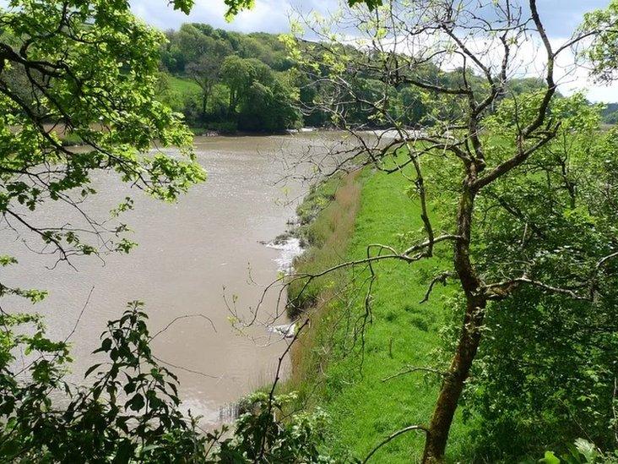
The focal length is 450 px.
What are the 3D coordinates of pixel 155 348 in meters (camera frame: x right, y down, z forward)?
(-3.82, 2.93, 11.56)

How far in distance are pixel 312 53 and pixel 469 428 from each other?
22.6ft

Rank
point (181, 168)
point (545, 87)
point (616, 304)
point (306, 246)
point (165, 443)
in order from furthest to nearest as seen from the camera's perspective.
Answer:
point (306, 246) > point (181, 168) > point (545, 87) > point (616, 304) > point (165, 443)

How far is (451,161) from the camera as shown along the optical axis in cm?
767

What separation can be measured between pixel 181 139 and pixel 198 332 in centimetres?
704

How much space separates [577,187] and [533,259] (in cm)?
212

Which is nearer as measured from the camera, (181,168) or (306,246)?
(181,168)

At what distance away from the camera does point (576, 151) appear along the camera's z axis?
25.0ft

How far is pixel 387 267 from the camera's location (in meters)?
14.6

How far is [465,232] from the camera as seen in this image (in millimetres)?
5056

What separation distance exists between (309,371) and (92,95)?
6.61 m

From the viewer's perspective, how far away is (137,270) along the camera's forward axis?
1576 cm

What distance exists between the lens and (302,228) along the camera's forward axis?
2009 centimetres

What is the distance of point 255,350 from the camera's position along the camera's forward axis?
38.4 ft

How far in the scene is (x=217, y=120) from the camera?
5985cm

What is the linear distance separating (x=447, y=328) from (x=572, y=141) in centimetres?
374

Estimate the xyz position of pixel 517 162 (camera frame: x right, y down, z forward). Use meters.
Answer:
(2.41, -0.80, 4.98)

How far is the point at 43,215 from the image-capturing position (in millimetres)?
19729

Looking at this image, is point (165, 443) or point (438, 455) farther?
point (438, 455)

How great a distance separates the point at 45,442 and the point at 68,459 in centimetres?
14

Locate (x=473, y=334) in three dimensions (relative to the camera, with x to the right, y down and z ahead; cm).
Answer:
(186, 116, 492)

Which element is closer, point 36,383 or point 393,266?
point 36,383

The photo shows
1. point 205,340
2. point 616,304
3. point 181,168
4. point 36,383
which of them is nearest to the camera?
point 36,383
